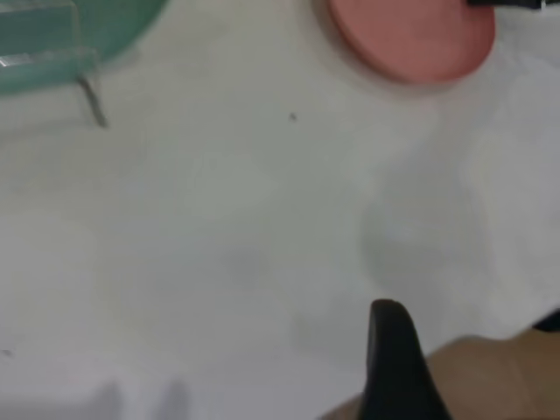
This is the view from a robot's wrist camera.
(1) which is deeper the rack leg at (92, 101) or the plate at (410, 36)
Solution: the plate
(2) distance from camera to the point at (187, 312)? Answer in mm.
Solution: 300 millimetres
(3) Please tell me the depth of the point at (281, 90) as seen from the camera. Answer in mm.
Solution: 374 millimetres
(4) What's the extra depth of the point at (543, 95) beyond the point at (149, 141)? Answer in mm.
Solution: 125 millimetres
